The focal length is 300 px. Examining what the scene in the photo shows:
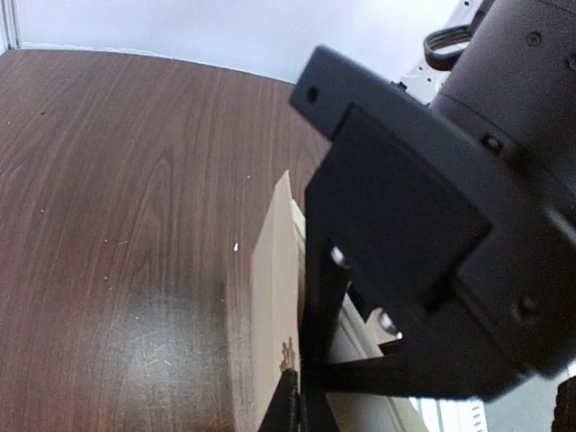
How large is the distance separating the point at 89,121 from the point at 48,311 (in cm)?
25.7

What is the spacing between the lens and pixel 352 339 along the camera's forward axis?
9.7cm

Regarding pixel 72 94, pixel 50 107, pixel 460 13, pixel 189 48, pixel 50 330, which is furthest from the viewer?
pixel 189 48

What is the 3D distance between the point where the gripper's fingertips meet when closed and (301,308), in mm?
26

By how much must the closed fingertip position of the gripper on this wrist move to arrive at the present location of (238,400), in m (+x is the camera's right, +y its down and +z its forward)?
(-0.051, 0.099, 0.137)

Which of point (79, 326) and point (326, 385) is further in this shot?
point (79, 326)

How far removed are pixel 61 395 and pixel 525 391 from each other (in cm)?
59.0

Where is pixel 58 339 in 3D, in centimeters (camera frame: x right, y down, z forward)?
(-20.7, 10.0, 19.6)

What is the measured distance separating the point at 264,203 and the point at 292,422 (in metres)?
0.302

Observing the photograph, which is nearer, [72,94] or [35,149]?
[35,149]

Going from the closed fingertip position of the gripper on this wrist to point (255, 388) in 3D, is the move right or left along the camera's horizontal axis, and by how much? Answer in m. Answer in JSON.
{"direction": "left", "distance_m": 0.037}

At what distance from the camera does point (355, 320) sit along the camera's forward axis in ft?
0.339

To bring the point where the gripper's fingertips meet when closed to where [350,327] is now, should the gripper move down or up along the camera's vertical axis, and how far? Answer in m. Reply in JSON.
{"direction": "up", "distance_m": 0.018}

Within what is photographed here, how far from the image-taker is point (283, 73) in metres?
0.581

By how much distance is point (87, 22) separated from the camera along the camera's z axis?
15.59 inches

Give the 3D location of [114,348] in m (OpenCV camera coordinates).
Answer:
(-0.156, 0.106, 0.215)

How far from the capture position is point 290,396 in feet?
0.246

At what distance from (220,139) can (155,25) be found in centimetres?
30.5

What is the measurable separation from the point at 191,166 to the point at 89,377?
259mm

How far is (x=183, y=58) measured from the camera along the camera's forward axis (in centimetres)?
50.4

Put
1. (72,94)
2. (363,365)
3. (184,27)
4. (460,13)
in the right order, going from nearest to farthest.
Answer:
(363,365) < (460,13) < (72,94) < (184,27)

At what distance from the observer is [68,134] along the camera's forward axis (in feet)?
1.007

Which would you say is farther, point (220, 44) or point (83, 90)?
point (220, 44)

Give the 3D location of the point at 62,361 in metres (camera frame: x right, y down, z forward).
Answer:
(-0.200, 0.117, 0.188)

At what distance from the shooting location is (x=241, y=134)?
0.410m

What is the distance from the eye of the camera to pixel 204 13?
443 millimetres

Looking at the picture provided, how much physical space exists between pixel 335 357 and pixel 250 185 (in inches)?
11.57
